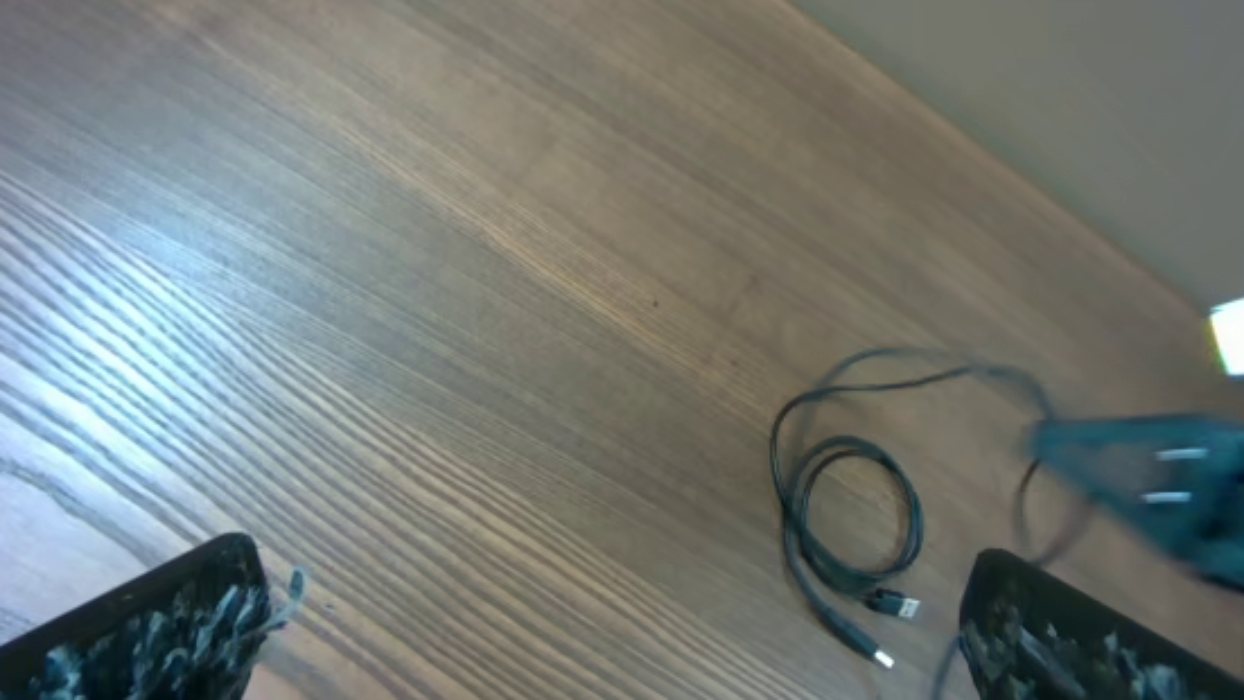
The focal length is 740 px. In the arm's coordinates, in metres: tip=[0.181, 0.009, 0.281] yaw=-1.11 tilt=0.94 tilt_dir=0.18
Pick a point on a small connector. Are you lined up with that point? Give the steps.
Small connector: pixel (886, 601)
Going straight down, the gripper lands at: (399, 638)
Offset right in the image ≈ 0.287 m
Offset up in the image ≈ 0.026 m
Image right, in the arm's axes = (cos(yaw), sin(yaw)) = (cos(-1.11), sin(-1.11)) = (0.445, -0.896)
Image up, in the arm's axes = (-sin(yaw), cos(yaw)) = (0.896, 0.445)
Move = offset right × image right + offset up × image up = 0.287 × (0.445, -0.896) + 0.026 × (0.896, 0.445) = (0.151, -0.246) m
Goal = tip + move = (0.181, 0.009) + (0.151, -0.246) = (0.332, -0.237) m
Length of the move = √(0.151² + (-0.246)²) = 0.289 m
Lined up (within 0.02 m)? 0.289 ≥ 0.02, so no
